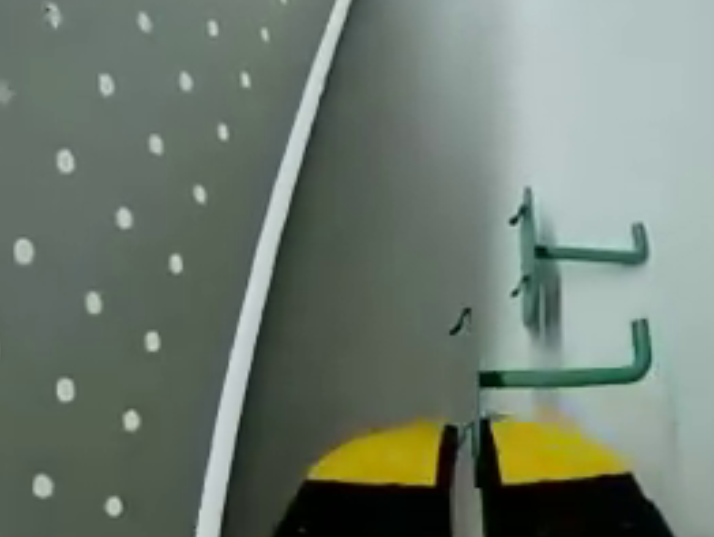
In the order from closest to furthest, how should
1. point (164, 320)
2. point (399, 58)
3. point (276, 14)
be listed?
point (164, 320)
point (276, 14)
point (399, 58)

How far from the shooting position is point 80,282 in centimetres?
13.7

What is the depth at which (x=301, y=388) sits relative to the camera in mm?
196

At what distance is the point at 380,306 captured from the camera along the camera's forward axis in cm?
20.0

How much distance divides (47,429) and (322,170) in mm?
155

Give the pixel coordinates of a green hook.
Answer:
(562, 377)

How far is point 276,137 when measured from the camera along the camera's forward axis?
9.07 inches

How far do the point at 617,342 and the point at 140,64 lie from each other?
165mm

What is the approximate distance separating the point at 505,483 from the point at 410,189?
0.150 metres

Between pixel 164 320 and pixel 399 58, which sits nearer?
pixel 164 320

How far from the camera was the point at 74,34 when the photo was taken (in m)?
0.128

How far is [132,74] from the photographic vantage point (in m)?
0.150

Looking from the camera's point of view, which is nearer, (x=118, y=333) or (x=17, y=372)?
(x=17, y=372)

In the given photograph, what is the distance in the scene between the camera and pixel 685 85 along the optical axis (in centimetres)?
19.3

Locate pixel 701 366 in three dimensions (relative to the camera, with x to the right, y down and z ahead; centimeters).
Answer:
(10.0, 3.4, 14.9)

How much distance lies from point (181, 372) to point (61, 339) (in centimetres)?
5.0

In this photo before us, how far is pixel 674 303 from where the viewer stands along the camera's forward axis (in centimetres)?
16.1

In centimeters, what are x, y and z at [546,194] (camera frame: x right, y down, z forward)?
(6.7, -2.5, 19.6)
